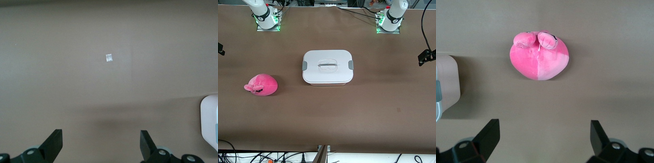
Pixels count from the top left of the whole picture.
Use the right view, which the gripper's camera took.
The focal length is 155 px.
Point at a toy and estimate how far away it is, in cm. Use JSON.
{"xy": [539, 57], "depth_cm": 43.3}
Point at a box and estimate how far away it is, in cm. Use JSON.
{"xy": [446, 85], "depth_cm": 50.6}
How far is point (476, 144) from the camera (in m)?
0.114
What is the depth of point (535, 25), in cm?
55.6
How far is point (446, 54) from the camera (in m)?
0.585
